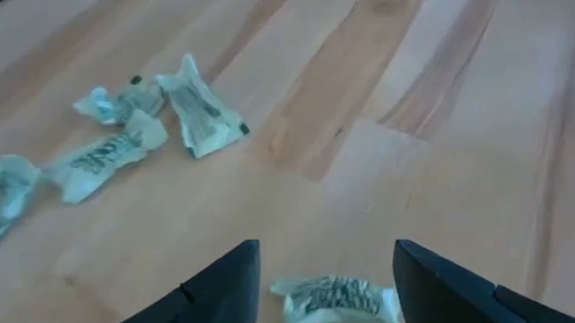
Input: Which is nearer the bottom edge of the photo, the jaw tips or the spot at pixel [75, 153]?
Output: the jaw tips
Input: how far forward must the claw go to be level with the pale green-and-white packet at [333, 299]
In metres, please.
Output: 0.023
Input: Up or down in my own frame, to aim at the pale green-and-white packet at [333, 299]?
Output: down
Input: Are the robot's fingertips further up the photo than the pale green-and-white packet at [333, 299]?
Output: yes
